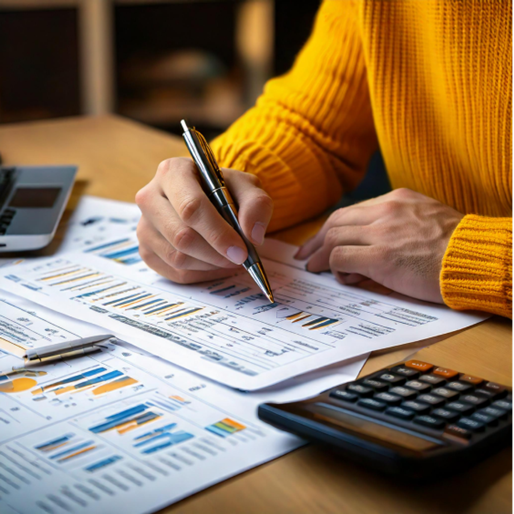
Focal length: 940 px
The width of the pen held in hand at (223, 201) is 1.2 cm.
Measured along its longest side, the pen held in hand at (223, 201) is about 12.5 cm.
Measured from the camera, the pen clip at (209, 156) is 59.8 cm away.
Tip to tip, the pen clip at (209, 156) measures about 4.2 cm.
